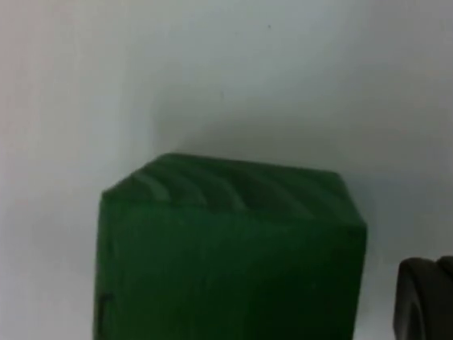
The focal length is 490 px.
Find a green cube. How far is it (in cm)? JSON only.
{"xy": [231, 247], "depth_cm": 8.7}
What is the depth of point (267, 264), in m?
0.087
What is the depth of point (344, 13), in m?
0.129
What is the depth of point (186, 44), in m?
0.134
